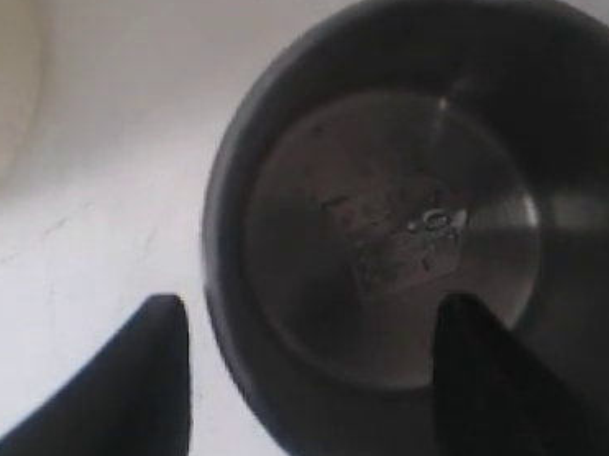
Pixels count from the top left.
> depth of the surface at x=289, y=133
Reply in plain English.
It's 203 millimetres away.
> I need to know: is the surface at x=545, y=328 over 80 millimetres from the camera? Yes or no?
yes
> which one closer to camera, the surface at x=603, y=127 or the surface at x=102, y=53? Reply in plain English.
The surface at x=603, y=127 is the nearer one.
